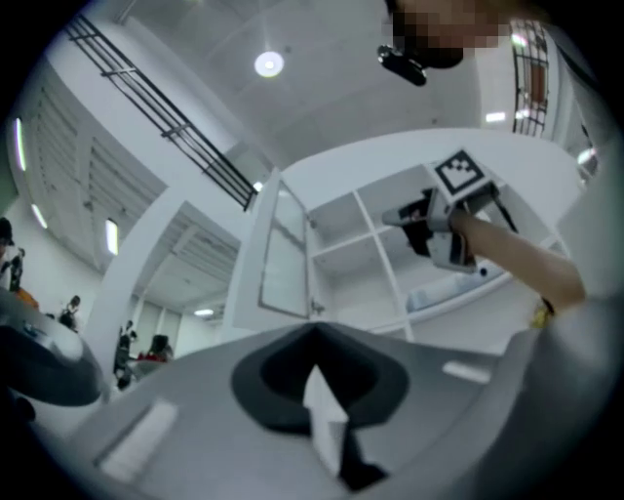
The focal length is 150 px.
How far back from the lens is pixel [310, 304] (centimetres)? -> 47.7
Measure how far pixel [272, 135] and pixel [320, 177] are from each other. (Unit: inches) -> 118.6
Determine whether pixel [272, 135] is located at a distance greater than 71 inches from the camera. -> yes
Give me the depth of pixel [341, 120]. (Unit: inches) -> 124.3
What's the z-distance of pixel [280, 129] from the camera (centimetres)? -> 312.1
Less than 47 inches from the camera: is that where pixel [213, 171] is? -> no
